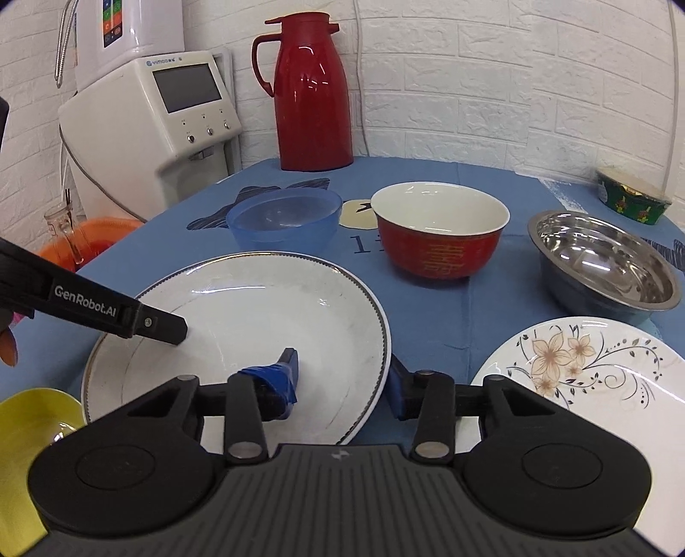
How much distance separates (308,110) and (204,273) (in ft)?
1.292

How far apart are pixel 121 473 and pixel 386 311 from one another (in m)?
0.185

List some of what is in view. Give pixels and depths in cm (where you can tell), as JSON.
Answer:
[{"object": "white dispenser", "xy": [150, 124], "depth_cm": 43.1}, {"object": "yellow dish", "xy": [30, 424]}, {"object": "red thermos", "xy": [311, 94], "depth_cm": 46.1}, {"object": "blue tablecloth", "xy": [428, 317], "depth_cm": 20.3}]

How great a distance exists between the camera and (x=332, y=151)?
511mm

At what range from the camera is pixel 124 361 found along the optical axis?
0.140 m

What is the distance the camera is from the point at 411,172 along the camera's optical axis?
48.9 cm

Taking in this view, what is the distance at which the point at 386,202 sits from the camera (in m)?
0.251

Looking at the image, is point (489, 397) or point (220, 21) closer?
point (489, 397)

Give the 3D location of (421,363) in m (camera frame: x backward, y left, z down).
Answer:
(-0.172, -0.044, 0.047)

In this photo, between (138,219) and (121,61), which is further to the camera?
(138,219)

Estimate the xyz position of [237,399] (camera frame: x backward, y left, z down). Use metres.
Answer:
(-0.076, 0.027, 0.031)

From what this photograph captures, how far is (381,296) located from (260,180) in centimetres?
35.8

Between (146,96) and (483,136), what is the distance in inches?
23.68

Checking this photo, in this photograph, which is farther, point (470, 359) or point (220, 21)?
point (220, 21)

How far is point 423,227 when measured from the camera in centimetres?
27.3

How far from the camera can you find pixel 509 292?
218mm

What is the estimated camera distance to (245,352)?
0.163 metres

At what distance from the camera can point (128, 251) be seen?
1.038ft
